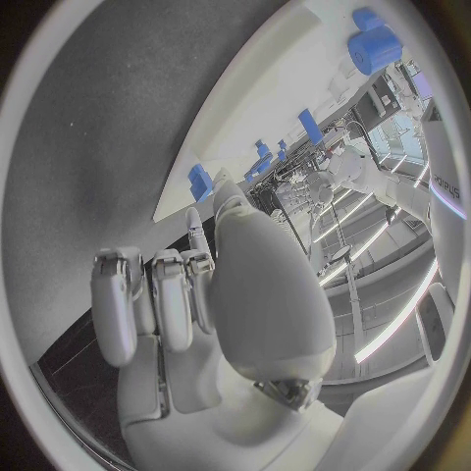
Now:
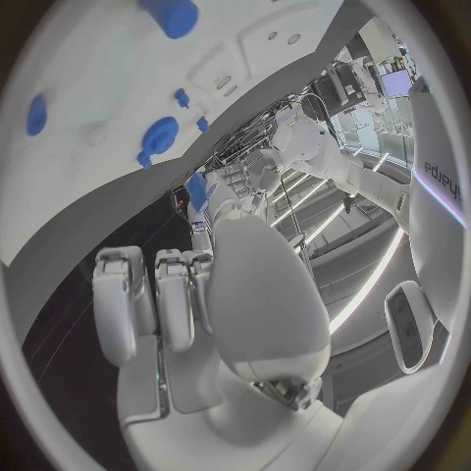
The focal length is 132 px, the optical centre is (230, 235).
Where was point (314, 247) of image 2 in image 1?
[360, 266]
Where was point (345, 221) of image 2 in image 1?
[392, 238]
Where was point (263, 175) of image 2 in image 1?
[320, 191]
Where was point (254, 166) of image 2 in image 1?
[313, 184]
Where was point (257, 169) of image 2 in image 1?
[315, 186]
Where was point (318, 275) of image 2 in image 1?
[362, 296]
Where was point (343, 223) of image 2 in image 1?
[390, 240]
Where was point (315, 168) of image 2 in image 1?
[358, 185]
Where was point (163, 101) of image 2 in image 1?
[272, 144]
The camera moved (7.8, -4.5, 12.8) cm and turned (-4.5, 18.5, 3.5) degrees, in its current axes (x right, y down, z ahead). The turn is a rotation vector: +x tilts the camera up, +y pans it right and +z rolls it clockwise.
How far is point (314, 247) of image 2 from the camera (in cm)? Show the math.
In image 1: (360, 266)
Lens distortion: too large to triangulate
Depth by eye ≈ 353.3 cm
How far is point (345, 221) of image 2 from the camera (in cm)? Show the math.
In image 1: (392, 238)
Lens distortion: too large to triangulate
Depth by eye ≈ 305.5 cm
